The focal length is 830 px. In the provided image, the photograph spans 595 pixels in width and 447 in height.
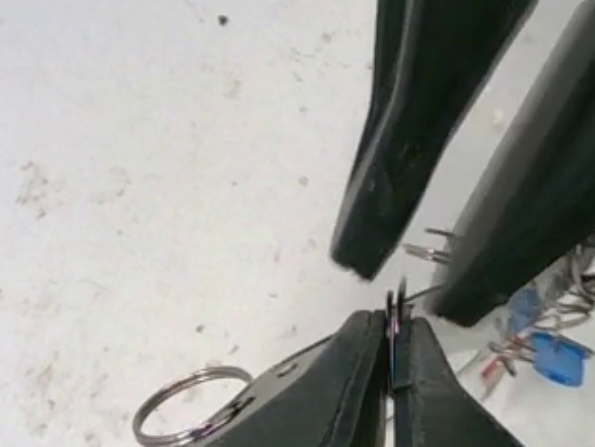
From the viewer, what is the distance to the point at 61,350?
454 millimetres

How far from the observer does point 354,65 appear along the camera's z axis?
0.467 m

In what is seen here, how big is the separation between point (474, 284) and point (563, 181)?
0.089ft

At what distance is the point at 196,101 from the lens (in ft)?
1.606

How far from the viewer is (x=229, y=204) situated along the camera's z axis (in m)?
0.458

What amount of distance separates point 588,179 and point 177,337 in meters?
0.346

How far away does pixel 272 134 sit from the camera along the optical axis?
46.7cm

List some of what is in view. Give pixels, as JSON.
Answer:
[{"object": "keyring", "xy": [189, 404]}, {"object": "thin silver wire", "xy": [396, 307]}]

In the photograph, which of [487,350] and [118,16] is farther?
[118,16]

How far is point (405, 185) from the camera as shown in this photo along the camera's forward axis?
124 mm

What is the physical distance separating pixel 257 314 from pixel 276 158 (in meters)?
0.088

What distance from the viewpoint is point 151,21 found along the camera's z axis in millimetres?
521

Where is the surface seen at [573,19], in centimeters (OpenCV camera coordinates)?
(15.0, -11.1, 43.2)

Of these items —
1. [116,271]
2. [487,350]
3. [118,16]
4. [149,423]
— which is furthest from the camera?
[118,16]

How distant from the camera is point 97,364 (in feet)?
1.461

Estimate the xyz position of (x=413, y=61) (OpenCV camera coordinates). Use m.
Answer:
(0.016, -0.021, 0.109)

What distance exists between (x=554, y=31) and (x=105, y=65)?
26.6 cm

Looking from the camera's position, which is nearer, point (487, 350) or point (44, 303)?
point (487, 350)
